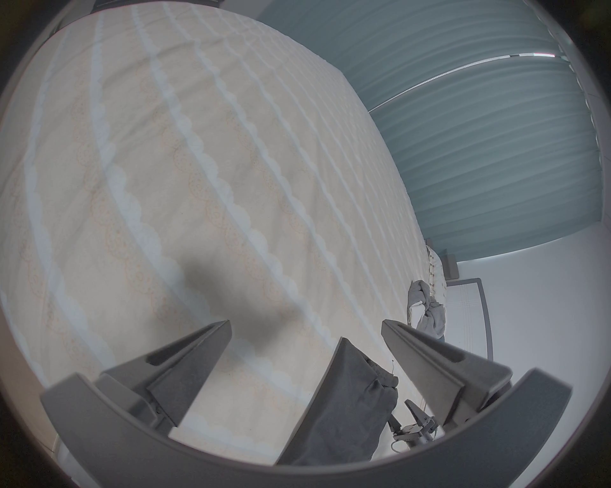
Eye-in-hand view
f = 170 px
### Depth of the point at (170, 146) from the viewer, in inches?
4.2 in

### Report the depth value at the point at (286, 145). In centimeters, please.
21.2 cm

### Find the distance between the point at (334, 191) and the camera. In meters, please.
0.275 m

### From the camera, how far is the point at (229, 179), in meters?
0.145 m

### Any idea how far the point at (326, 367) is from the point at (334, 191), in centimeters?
26.7 cm

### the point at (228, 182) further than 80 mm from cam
yes

